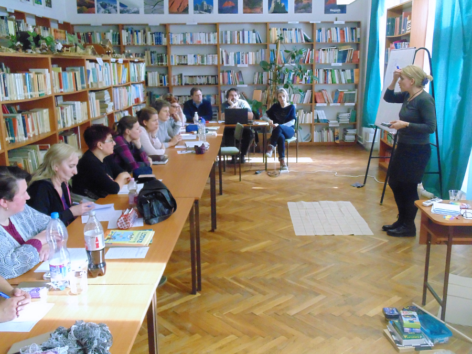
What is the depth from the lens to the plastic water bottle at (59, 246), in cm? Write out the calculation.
Opposite edges: (54, 212), (62, 289)
Real size across the line of sight: about 33.0 cm
Size in pixels = sqrt((62 - 54)^2 + (289 - 212)^2) = 77 px
Focal length: about 460 px
Depth = focal length * real size / size in pixels = 460 * 33.0 / 77 = 197.1 cm
